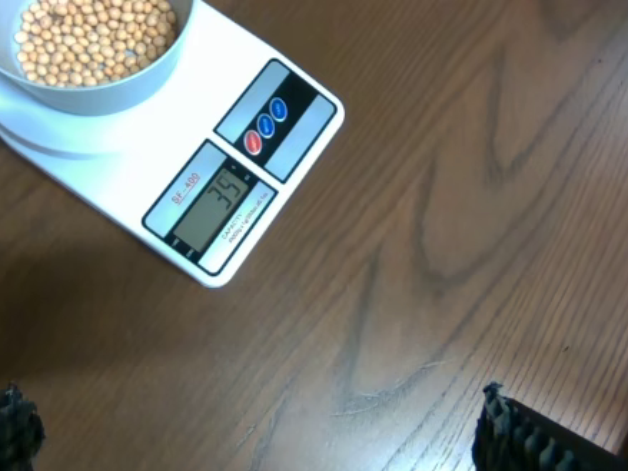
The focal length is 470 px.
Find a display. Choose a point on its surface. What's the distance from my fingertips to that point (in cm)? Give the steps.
Where the fingertips would meet: pixel (257, 423), depth ≈ 9.5 cm
Display: pixel (226, 191), depth ≈ 28.3 cm
Ahead = object depth − fingertip depth = 28.3 − 9.5 = 18.8 cm
Right of the fingertips ≈ -2.1 cm
Down from the fingertips ≈ -7.5 cm
Straight-line distance = √(ahead² + right² + down²) = √(18.8² + (-2.1)² + (-7.5)²) = 20.3 cm
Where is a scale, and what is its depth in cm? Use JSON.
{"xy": [189, 165], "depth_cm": 28.0}
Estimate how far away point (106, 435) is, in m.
0.261
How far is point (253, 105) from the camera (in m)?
0.295
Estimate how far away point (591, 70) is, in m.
0.359
